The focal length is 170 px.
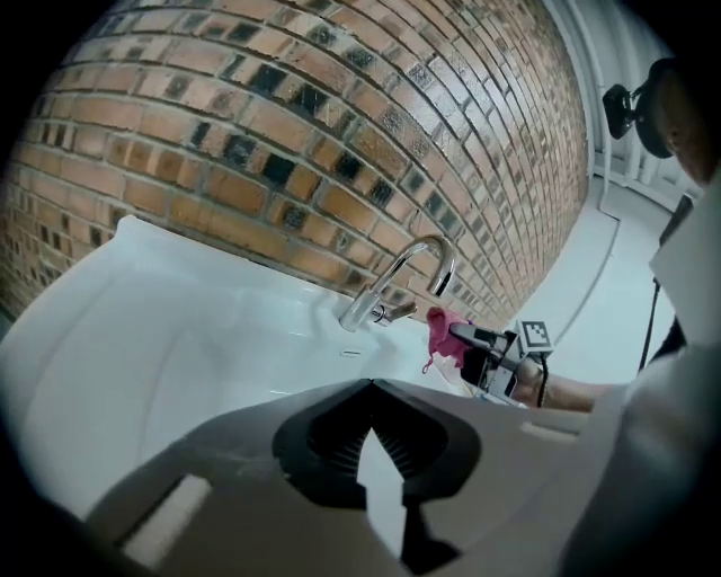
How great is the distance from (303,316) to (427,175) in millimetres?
389

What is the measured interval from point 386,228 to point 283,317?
0.907ft

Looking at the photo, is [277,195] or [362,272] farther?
[362,272]

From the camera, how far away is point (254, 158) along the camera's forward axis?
0.642 feet

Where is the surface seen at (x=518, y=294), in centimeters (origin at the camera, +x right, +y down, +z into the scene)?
(96.9, 2.3, 85.1)

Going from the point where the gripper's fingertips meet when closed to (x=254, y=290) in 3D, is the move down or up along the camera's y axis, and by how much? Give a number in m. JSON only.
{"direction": "up", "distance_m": 0.055}

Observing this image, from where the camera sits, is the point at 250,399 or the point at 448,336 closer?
the point at 250,399

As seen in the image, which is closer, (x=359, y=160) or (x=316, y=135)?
(x=316, y=135)

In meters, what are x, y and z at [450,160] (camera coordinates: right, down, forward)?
(0.187, -0.286, 0.295)

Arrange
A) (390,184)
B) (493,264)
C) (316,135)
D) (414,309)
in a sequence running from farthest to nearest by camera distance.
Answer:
(493,264), (414,309), (390,184), (316,135)

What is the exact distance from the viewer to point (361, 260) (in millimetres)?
374

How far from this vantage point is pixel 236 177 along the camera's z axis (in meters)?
0.20

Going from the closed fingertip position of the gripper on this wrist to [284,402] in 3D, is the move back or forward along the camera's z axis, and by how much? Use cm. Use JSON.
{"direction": "back", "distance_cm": 4.4}

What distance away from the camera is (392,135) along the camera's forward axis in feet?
0.78

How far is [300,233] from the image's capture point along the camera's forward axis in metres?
0.30

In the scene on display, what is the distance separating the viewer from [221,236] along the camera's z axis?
0.797 feet

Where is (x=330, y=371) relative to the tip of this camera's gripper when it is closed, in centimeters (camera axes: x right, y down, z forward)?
(-7.4, 10.3, 20.0)

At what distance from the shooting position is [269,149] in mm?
197

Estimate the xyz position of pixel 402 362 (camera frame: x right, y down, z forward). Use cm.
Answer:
(10.4, 19.4, 43.6)

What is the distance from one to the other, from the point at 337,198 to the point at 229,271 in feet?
0.78

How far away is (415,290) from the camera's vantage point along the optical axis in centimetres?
48.9

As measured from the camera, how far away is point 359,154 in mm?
246

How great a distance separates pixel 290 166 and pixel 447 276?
29.1 cm

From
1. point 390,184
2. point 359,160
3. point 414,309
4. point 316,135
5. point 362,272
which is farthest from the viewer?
point 362,272

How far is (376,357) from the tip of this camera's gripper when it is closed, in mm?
300

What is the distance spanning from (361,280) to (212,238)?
32.1cm

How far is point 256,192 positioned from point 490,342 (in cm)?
46.7
